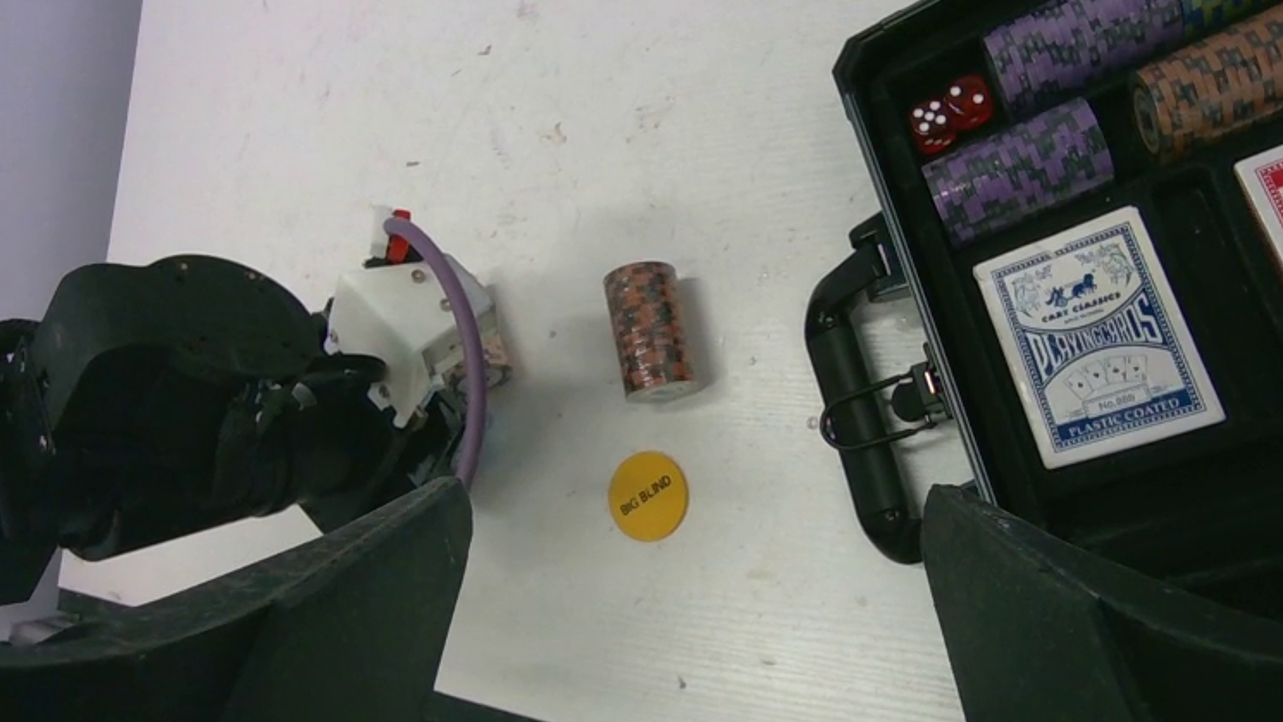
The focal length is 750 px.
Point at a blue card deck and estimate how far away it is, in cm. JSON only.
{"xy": [1113, 379], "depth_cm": 28.7}
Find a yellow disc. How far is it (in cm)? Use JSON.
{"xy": [646, 486], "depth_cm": 40.4}
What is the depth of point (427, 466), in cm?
36.3
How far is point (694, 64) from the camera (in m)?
0.424
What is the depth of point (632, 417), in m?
0.415
